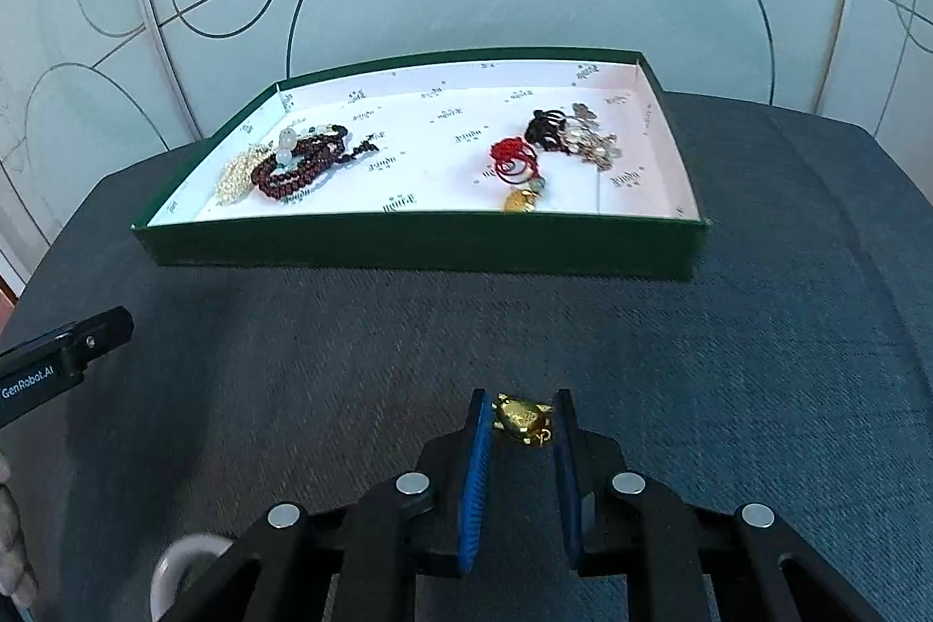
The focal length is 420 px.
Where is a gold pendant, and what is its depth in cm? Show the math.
Position in the image: (521, 417)
Opposite edges: (518, 440), (527, 399)
Span in pixels = sqrt((527 - 518)^2 + (440 - 399)^2) = 42 px
Physical span ≈ 1.3 cm
Distance = focal length * physical span / span in pixels = 420 * 1.3 / 42 = 13.0 cm
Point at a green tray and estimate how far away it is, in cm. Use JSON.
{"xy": [420, 253], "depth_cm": 17.9}
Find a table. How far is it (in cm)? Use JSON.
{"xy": [796, 371], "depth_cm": 14.5}
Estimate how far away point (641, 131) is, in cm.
25.9
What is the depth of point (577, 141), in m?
0.23
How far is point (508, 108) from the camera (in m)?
0.29
